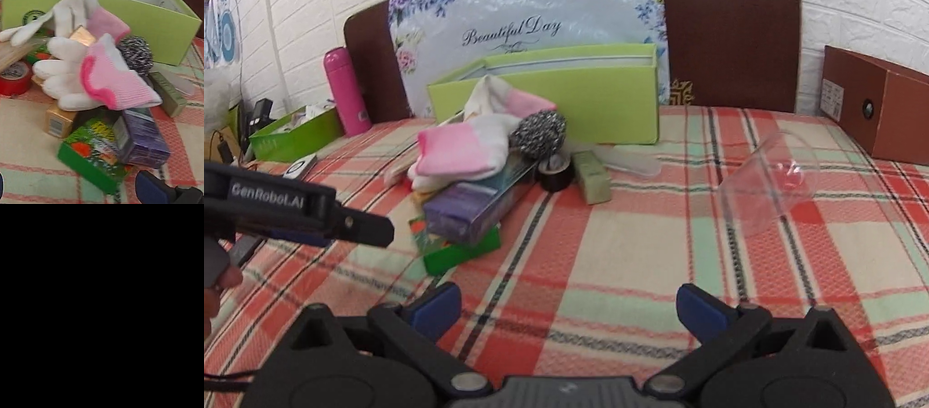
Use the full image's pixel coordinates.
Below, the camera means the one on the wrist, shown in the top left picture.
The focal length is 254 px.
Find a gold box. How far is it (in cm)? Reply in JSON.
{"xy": [60, 122], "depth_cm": 22.3}
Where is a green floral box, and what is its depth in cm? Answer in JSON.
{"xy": [92, 159], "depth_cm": 20.5}
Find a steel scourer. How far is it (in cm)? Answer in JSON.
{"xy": [135, 54], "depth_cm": 27.2}
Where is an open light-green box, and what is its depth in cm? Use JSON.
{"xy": [140, 18], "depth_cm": 31.2}
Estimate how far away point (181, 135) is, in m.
0.27
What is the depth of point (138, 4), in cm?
29.7
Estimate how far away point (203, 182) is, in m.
0.23
